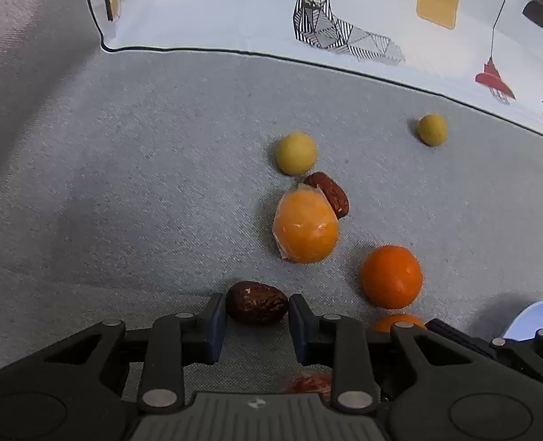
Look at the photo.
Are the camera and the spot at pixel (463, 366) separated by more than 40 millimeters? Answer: Yes
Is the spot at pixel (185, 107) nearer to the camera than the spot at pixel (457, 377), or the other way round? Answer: The spot at pixel (457, 377)
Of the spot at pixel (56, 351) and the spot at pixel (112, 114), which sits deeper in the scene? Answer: The spot at pixel (112, 114)
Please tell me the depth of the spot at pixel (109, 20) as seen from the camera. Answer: 229 millimeters
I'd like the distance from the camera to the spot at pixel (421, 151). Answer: 256 millimeters
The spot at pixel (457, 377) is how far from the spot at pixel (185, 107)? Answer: 230 millimeters
